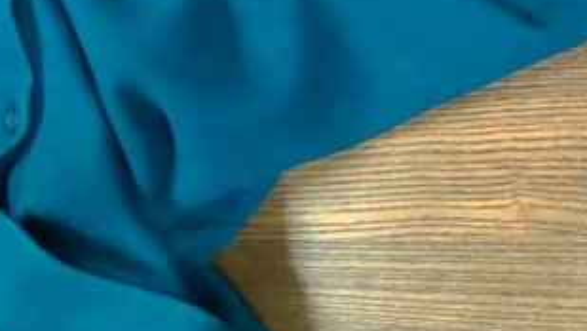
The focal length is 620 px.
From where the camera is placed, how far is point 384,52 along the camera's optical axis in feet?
0.754

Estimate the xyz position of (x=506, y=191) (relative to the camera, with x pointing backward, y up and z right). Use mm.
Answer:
(-223, -10, 79)

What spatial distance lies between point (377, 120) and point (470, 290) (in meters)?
0.073

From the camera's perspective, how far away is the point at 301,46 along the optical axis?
22.6 centimetres

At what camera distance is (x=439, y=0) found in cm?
22.2

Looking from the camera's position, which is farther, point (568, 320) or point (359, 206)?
point (359, 206)

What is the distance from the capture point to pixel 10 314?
0.749 ft

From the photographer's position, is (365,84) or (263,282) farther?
(263,282)

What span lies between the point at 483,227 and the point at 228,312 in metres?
0.106

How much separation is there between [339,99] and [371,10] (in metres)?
0.035

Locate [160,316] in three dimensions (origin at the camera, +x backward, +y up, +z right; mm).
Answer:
(-220, -53, -46)

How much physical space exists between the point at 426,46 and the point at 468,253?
7.9 cm

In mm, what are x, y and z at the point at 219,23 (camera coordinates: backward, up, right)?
(-233, 52, -27)

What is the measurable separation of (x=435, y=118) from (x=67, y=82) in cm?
14.0

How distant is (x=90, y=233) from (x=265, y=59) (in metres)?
0.091

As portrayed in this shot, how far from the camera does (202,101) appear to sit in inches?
9.06

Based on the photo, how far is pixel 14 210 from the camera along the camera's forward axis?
9.64 inches

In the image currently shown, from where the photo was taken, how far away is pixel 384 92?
0.233 meters

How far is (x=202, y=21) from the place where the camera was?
232 mm

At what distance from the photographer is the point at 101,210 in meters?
0.233
